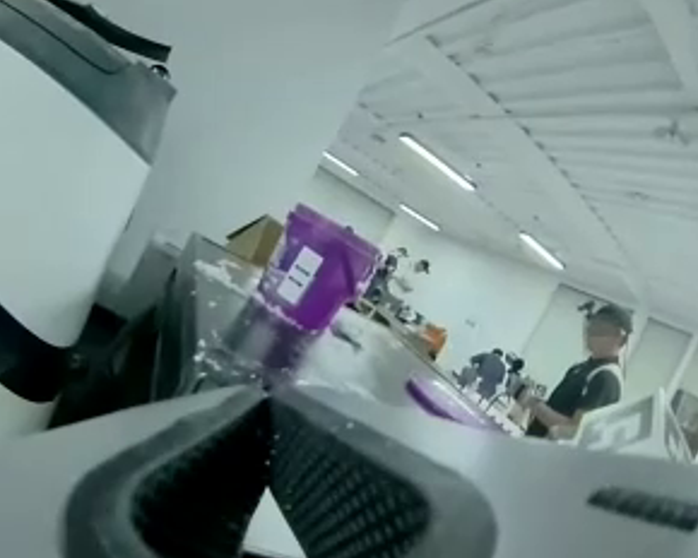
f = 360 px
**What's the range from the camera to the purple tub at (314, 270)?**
0.54 m

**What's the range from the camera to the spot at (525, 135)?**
3.02 m

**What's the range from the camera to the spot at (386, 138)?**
4.37 m

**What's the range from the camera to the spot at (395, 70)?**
3.01 m

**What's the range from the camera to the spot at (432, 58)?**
2.54 m

